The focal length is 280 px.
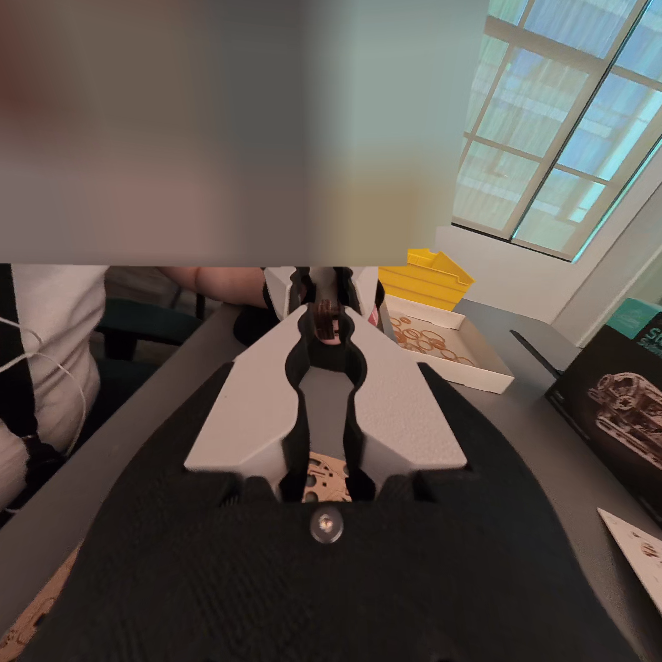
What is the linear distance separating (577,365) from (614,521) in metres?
0.195

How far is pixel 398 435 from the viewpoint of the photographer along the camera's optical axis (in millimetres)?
70

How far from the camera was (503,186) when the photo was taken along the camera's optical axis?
257.0 cm

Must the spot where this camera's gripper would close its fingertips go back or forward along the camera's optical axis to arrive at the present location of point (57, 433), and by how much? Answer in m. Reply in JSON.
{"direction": "forward", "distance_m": 0.116}

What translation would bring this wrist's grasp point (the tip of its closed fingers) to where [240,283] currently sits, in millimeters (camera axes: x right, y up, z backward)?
(-126, 54, -240)

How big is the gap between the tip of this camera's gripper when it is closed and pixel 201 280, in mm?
323

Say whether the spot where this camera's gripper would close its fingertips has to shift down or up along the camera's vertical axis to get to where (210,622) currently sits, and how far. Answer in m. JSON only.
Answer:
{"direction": "down", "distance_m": 0.055}

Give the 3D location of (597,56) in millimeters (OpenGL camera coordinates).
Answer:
(2030, 2093, -2119)

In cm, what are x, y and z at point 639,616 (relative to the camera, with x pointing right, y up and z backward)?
(22.2, -20.6, -20.0)

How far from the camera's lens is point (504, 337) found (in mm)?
592

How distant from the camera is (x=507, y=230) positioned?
2.748 meters

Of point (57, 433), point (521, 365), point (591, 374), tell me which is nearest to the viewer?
point (57, 433)

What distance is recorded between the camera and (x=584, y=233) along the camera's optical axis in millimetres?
2724

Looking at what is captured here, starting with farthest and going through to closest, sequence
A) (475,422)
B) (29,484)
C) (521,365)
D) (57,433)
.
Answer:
1. (521,365)
2. (57,433)
3. (29,484)
4. (475,422)

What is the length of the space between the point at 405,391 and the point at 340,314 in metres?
0.053

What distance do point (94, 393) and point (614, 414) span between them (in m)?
0.620

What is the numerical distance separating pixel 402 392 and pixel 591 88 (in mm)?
3540

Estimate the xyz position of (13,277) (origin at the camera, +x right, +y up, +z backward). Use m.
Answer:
(-0.240, 0.040, -0.210)

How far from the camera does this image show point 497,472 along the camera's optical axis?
6.2 centimetres

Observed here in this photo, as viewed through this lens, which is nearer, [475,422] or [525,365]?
[475,422]

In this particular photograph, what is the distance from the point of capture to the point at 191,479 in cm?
6.2

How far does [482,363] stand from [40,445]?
54.2cm

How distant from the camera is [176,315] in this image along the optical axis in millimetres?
528

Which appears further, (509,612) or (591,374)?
(591,374)

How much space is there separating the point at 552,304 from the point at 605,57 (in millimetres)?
2031

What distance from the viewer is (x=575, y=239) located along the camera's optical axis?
275.6 centimetres
